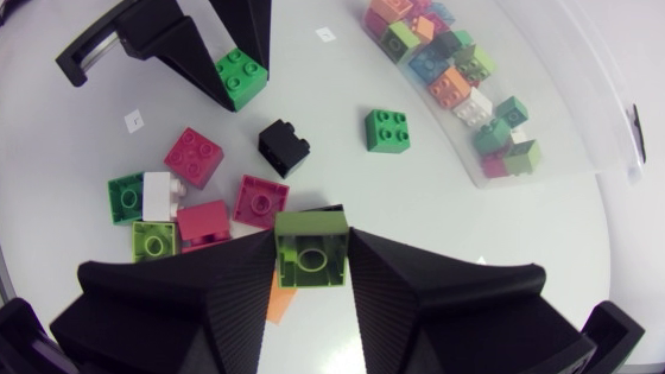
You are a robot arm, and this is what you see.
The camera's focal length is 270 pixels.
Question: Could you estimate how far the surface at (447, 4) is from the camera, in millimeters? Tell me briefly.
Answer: Relative to the camera, the surface at (447, 4) sits at a depth of 158 mm.

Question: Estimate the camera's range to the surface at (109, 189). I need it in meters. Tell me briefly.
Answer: The surface at (109, 189) has a depth from the camera of 0.140 m.

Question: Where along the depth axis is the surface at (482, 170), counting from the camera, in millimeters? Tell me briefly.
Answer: The range from the camera to the surface at (482, 170) is 236 mm.

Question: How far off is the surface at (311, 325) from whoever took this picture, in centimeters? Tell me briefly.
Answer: The depth of the surface at (311, 325) is 18.5 cm.

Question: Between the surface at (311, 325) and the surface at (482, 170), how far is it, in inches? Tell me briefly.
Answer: Between the surface at (482, 170) and the surface at (311, 325), the distance is 8.2 in.

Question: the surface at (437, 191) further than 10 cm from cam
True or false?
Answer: true

